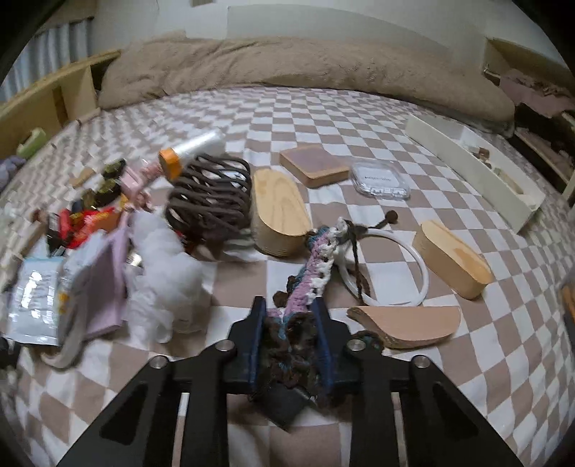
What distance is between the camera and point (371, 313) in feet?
0.419

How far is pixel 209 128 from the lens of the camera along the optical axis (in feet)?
1.151

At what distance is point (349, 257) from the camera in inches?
6.82

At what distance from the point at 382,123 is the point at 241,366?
51.9 cm

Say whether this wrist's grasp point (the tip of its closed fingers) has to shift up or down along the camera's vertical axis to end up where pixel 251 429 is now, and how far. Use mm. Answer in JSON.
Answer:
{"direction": "down", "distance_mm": 63}

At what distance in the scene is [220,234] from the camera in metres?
0.146

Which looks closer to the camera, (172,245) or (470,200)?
(172,245)

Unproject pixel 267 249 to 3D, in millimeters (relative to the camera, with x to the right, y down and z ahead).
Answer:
(-16, 2, 165)

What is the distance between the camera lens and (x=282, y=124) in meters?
0.359

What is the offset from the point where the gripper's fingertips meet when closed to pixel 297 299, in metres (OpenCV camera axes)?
(0.003, -0.009, -0.013)

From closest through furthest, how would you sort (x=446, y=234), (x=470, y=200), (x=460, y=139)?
(x=446, y=234)
(x=470, y=200)
(x=460, y=139)

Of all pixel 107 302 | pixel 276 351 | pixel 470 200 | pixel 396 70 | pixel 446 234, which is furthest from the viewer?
pixel 396 70

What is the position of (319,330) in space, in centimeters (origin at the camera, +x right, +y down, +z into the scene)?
(1.3, 3.5, 8.9)

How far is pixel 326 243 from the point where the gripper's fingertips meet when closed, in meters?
0.045

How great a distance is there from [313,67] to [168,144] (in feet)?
1.892

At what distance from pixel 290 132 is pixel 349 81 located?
1.627 feet

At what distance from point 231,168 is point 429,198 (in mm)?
239

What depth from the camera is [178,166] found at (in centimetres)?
22.7

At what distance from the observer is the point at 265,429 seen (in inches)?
3.58

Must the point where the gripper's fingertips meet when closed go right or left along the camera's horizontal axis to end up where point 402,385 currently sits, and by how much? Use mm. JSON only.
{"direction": "right", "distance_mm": 40}

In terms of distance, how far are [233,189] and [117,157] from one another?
356 millimetres

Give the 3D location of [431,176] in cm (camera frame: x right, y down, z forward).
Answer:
(22.0, -11.1, 28.0)

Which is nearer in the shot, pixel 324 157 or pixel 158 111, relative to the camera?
pixel 324 157

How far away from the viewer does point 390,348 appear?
12.3 centimetres

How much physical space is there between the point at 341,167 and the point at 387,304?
0.566 feet

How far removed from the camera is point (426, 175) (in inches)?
11.07
